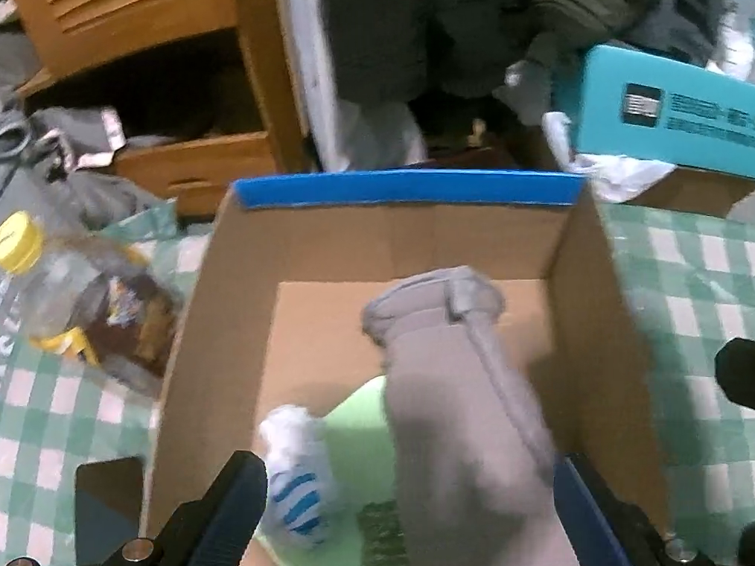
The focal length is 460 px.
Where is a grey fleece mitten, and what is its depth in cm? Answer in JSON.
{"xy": [474, 465], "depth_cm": 23.2}
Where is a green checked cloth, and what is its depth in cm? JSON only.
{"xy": [701, 281], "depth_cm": 33.6}
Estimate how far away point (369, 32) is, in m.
0.432
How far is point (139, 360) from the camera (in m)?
0.238
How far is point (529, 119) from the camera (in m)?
0.573
